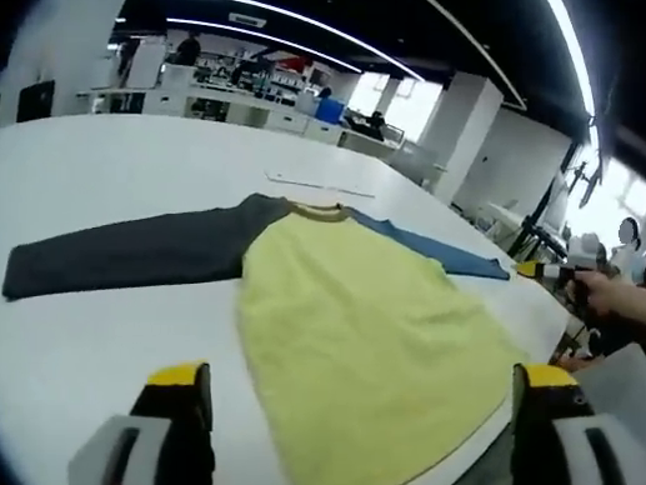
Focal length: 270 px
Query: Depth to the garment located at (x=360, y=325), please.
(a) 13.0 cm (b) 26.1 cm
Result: b
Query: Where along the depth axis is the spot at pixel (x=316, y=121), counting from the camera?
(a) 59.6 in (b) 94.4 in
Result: b
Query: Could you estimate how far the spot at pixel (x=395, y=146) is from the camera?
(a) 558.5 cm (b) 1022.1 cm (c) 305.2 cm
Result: c
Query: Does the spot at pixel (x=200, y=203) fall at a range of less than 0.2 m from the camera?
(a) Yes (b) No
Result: b
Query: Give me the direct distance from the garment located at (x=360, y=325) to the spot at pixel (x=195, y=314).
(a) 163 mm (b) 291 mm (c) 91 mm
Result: a
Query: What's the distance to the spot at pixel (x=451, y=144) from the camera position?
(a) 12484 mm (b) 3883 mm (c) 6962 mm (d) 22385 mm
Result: b
